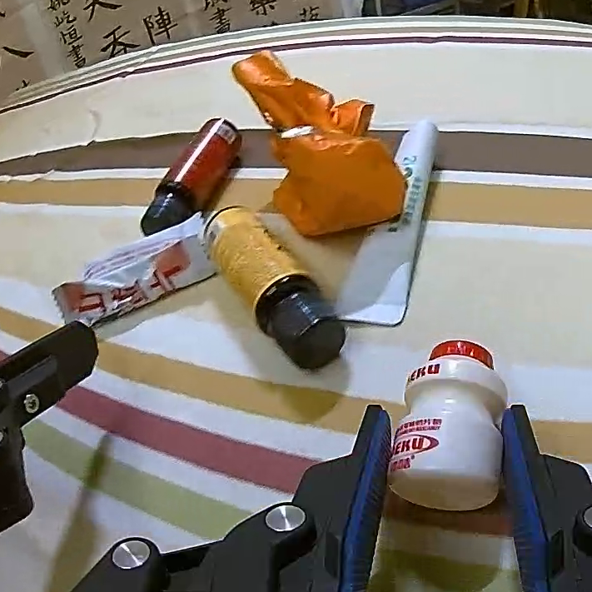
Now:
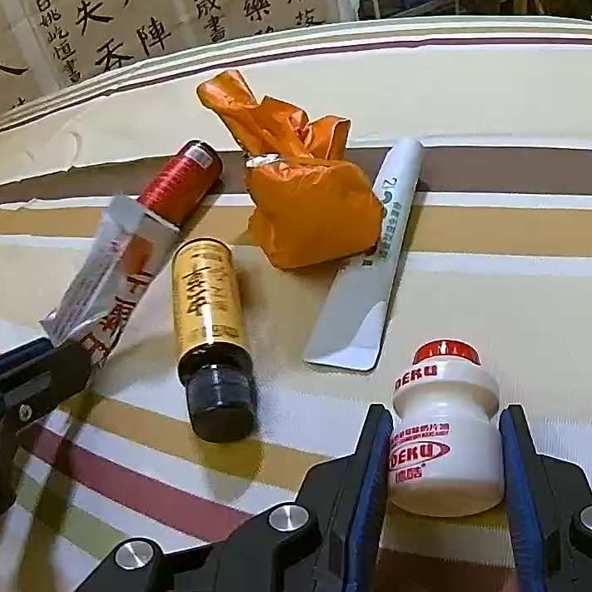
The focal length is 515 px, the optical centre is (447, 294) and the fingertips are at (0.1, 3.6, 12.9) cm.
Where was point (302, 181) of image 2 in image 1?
[337, 151]
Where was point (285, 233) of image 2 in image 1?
[315, 200]
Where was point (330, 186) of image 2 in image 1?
[362, 157]
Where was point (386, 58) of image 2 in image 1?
[404, 51]
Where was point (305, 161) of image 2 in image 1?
[337, 135]
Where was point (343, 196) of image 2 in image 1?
[374, 167]
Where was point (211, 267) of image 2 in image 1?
[247, 226]
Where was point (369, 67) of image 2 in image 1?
[388, 59]
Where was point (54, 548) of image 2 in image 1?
[87, 501]
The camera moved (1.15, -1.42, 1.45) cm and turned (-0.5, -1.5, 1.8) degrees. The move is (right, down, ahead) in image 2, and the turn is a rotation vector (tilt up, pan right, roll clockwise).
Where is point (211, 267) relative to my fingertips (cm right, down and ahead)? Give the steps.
In image 1: (247, 226)
Lens distortion: too large to triangulate
Estimated depth ≈ 15.6 cm
Right of the camera ≈ -7.8 cm
Down from the camera ≈ -0.9 cm
From the fingertips = (right, down, depth) - fingertips = (-7.8, -0.9, 15.6) - (0.1, 3.6, 12.9) = (-7.9, -4.5, 2.7) cm
Between the fingers? no
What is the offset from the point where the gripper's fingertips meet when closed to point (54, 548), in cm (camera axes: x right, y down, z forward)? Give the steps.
In image 1: (87, 501)
Lens distortion: too large to triangulate
Estimated depth ≈ 11.4 cm
Right of the camera ≈ -12.7 cm
Down from the camera ≈ 8.2 cm
From the fingertips = (right, down, depth) - fingertips = (-12.7, 8.2, 11.4) - (0.1, 3.6, 12.9) = (-12.8, 4.6, -1.5) cm
Between the fingers? no
